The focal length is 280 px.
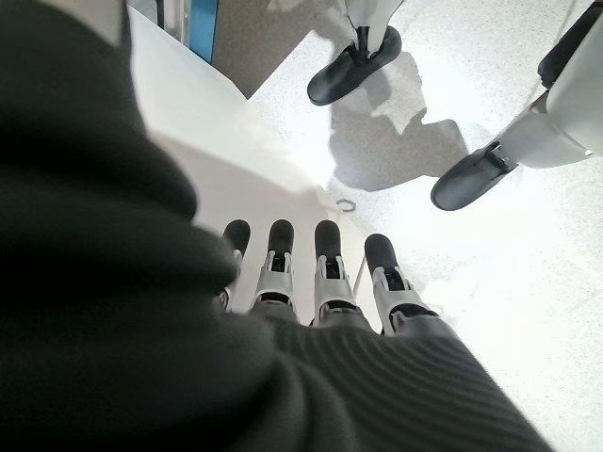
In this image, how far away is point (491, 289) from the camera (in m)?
0.503

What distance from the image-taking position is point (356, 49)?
0.502 metres

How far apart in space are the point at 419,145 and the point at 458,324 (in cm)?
34.5

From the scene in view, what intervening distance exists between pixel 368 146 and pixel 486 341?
0.427 m

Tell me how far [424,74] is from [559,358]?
55.7 centimetres

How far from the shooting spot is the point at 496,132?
479 mm

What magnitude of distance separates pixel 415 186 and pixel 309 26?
0.388 metres

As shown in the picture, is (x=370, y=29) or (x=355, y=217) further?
(x=355, y=217)

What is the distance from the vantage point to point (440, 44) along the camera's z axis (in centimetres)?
49.5

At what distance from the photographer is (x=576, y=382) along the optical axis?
0.469m

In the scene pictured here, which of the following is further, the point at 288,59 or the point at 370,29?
the point at 288,59

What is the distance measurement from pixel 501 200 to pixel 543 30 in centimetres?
28.0

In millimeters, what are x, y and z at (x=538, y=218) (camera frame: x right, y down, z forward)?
(439, -17, 468)

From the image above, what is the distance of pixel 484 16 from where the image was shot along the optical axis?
1.527 ft

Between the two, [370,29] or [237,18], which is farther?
[237,18]

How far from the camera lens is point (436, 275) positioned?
1.741 feet

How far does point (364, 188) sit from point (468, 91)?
0.239 meters

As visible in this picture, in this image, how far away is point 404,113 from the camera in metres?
0.529

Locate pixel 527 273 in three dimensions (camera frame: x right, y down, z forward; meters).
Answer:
(0.432, 0.078, 0.482)

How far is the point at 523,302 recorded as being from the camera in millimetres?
488

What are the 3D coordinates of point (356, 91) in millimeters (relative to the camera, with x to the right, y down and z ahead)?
(155, -272, 555)
